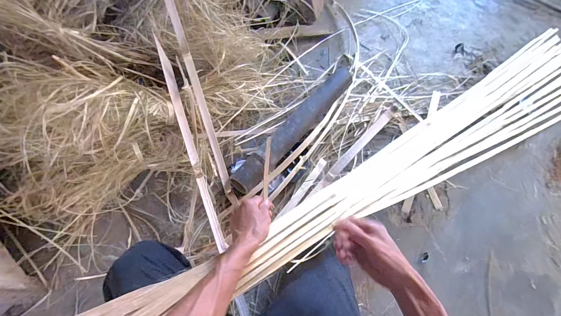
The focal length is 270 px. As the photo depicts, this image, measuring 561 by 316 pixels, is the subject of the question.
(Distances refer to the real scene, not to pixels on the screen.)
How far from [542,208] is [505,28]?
72.5cm

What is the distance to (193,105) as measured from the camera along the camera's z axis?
0.692 metres

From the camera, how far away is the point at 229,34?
0.729 meters

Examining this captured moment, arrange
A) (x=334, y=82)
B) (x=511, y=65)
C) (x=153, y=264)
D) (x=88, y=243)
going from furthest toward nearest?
(x=511, y=65) > (x=334, y=82) > (x=88, y=243) > (x=153, y=264)

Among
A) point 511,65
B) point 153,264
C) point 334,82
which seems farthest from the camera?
point 511,65

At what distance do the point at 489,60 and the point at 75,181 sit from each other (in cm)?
135.4

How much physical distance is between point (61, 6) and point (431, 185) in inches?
40.35

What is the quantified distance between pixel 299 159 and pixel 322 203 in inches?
8.56

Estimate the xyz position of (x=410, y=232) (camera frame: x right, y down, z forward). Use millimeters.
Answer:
(352, 202, 734)

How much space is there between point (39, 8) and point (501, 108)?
4.217ft

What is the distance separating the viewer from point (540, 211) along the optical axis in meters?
0.765

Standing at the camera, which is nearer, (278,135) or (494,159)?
(278,135)

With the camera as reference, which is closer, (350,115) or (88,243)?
(88,243)

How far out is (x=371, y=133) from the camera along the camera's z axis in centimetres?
83.1

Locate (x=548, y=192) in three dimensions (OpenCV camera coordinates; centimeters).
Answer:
(77.6, 10.0, 78.8)

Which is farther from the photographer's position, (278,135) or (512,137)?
(512,137)

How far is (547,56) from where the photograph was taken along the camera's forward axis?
3.271ft

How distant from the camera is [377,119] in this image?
0.851 meters

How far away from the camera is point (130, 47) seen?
71.3cm

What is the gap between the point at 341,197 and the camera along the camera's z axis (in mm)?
590

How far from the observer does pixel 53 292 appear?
625mm

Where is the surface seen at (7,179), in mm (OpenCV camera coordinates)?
(-522, 41, 520)

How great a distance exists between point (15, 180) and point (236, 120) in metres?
0.501
